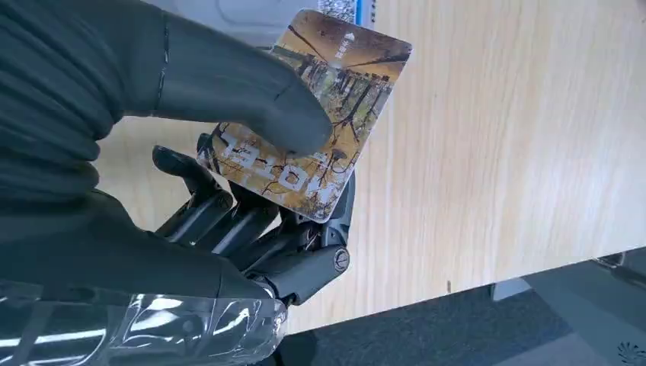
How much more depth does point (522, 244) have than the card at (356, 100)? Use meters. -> 0.205
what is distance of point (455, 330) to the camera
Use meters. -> 1.405
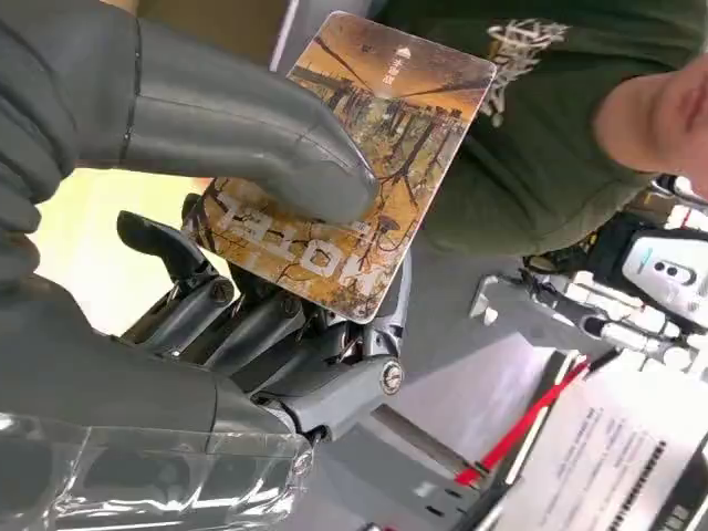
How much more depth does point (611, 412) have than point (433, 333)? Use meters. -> 3.166
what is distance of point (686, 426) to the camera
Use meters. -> 5.837
